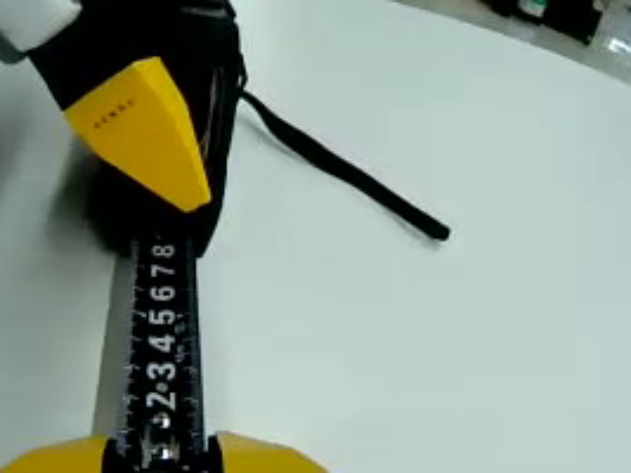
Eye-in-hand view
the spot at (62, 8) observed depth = 4 in
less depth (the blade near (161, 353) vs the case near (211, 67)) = the blade
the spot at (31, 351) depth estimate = 6 in
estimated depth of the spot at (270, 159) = 10 in
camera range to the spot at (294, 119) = 11 in
